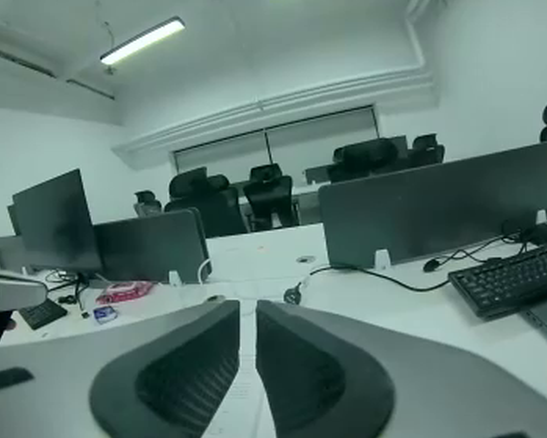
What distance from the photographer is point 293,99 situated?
9.657ft

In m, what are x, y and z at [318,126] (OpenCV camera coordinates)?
(0.713, -1.387, 3.416)

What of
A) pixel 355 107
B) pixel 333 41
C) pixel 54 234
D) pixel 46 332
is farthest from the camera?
pixel 355 107

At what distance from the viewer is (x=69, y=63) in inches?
86.70

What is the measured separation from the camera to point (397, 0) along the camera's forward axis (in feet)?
7.57

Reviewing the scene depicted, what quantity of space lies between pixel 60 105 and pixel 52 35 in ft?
3.36

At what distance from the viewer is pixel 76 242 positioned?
2.232ft

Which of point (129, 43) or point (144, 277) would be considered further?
point (129, 43)

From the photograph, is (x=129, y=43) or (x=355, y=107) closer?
(x=129, y=43)

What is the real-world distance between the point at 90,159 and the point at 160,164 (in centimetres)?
115.1

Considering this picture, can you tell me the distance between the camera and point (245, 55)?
2917 millimetres

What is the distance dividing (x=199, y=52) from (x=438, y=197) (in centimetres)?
370.9

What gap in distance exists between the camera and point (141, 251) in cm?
77.2

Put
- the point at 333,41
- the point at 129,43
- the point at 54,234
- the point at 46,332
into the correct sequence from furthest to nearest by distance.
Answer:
the point at 333,41 → the point at 129,43 → the point at 54,234 → the point at 46,332

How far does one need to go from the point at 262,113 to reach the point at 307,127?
0.79 meters

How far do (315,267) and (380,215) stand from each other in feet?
0.81

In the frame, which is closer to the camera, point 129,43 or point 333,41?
point 129,43

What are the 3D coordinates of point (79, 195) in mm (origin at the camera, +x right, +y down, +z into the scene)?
(-640, -59, 635)

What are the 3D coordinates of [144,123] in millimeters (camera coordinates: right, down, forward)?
(-2131, -1555, 3377)

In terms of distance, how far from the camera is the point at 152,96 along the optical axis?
323.5cm

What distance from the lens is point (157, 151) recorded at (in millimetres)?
3594

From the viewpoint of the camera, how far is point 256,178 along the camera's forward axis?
95.71 inches

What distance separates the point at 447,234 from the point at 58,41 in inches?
157.92
